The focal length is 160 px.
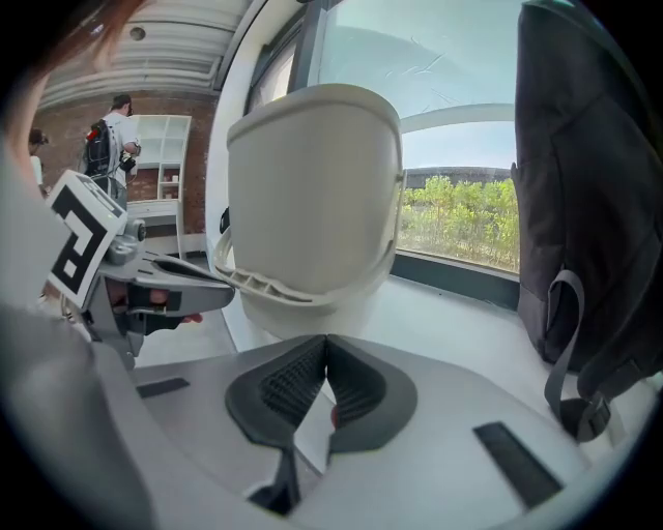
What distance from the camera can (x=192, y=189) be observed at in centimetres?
159.1

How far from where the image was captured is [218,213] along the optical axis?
1112 millimetres

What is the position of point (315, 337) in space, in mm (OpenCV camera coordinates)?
(-10, 52, 100)

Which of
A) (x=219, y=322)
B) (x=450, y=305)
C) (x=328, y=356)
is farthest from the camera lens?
(x=219, y=322)

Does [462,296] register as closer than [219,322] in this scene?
Yes

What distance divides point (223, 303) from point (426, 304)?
28.8 cm

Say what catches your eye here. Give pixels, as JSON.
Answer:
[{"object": "tub", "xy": [312, 187]}]

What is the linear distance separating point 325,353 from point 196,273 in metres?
0.172

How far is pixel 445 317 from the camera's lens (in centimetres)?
20.1

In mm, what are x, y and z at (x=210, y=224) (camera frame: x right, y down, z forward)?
(-981, -312, 1089)

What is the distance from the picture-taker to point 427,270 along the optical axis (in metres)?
0.277

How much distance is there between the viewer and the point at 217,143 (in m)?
0.929

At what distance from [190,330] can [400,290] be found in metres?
0.870

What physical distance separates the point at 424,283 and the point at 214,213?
4.803 feet

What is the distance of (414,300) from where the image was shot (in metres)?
0.252

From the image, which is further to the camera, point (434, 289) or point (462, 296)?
point (434, 289)

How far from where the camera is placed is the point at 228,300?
0.140 meters

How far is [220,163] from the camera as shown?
1006mm
